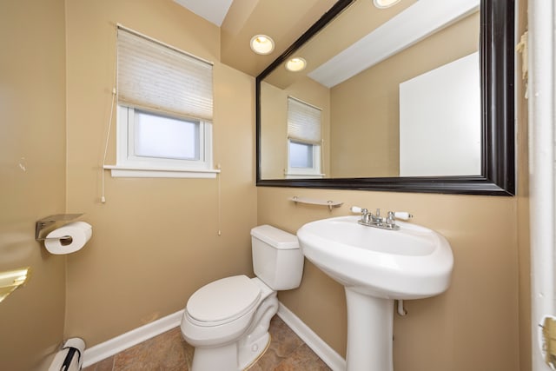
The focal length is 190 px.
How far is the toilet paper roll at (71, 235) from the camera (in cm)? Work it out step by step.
Edges: (44, 247), (92, 228)
True size ≈ 23.3 cm
Size in pixels = √((92 − 44)² + (247 − 228)²) = 52 px
Depth = focal length × true size / size in pixels = 190 × 23.3 / 52 = 85.1 cm
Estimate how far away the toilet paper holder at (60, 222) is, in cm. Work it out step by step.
Edges: (36, 240), (81, 213)
True size ≈ 23.2 cm
Size in pixels = √((81 − 36)² + (240 − 213)²) = 52 px
Depth = focal length × true size / size in pixels = 190 × 23.2 / 52 = 84.8 cm
